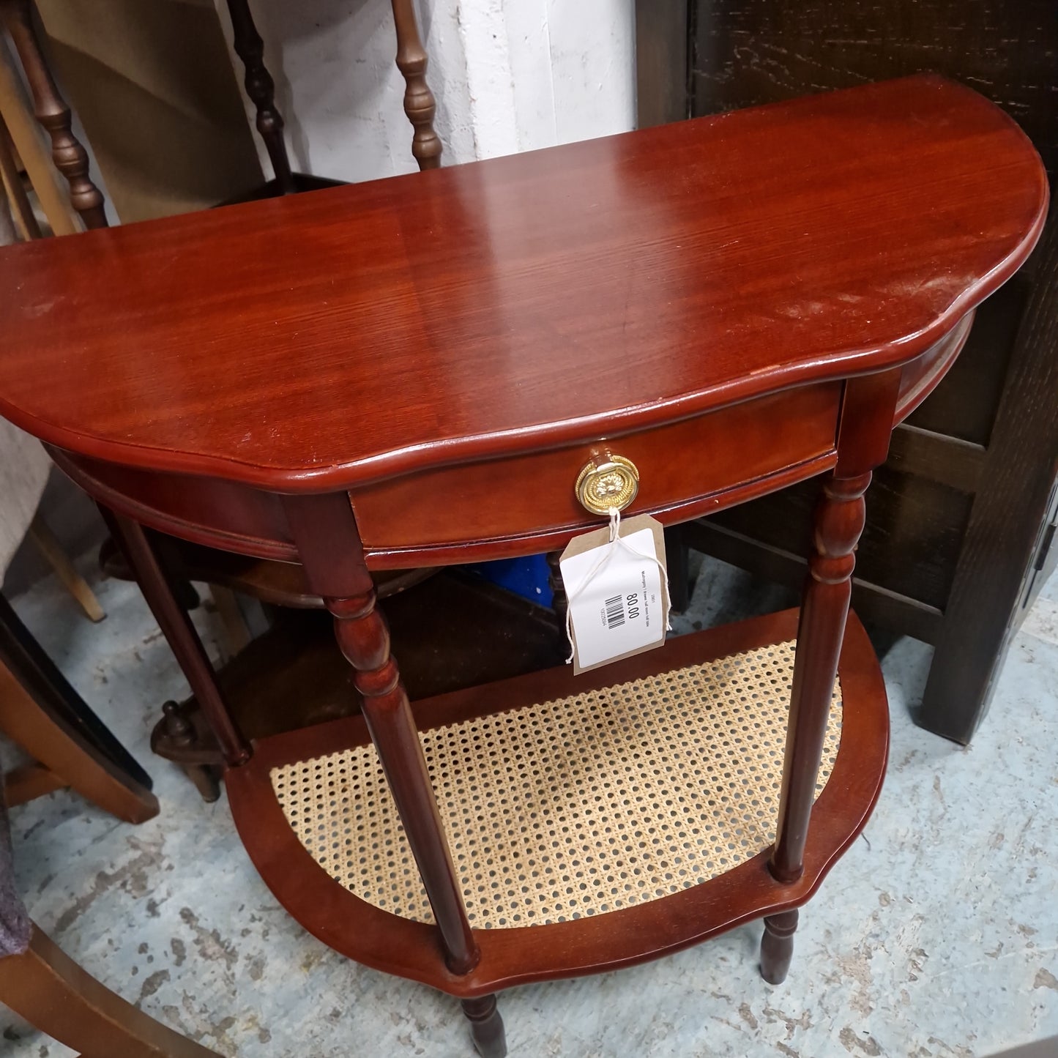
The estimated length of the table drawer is 12.3 inches.
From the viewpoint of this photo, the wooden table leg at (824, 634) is 40.3 inches away.
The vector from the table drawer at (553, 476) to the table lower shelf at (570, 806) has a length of 21.2 inches.
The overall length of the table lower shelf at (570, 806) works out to 23.9 inches.
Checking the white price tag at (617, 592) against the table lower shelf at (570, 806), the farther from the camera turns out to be the table lower shelf.
